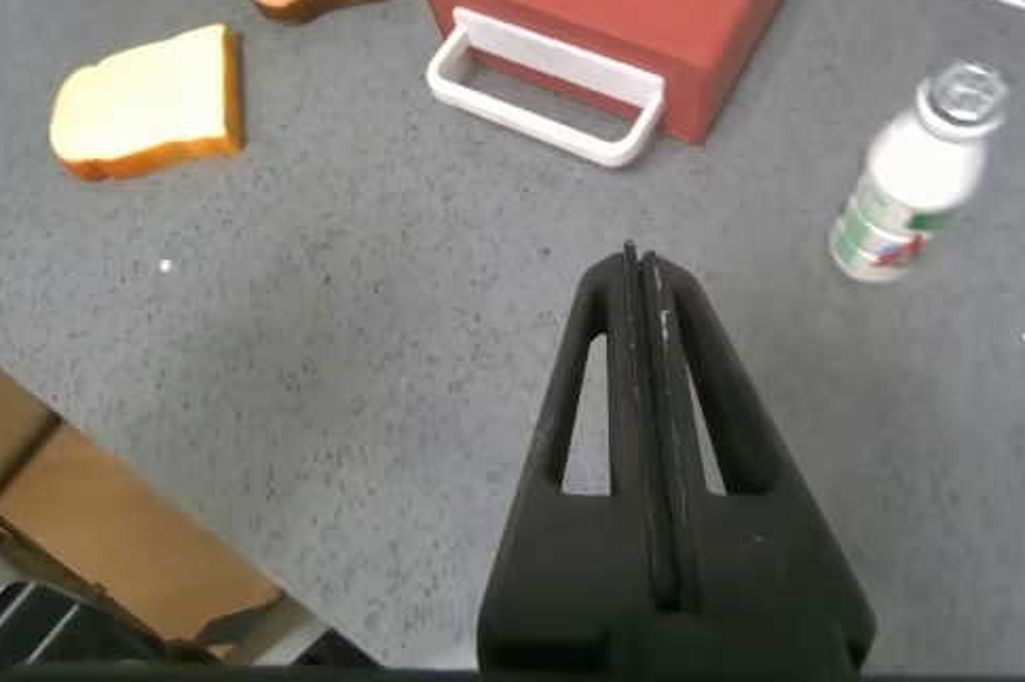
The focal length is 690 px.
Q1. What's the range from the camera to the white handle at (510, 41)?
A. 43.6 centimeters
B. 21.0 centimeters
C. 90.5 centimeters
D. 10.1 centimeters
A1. A

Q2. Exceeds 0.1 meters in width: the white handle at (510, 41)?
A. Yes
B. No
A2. B

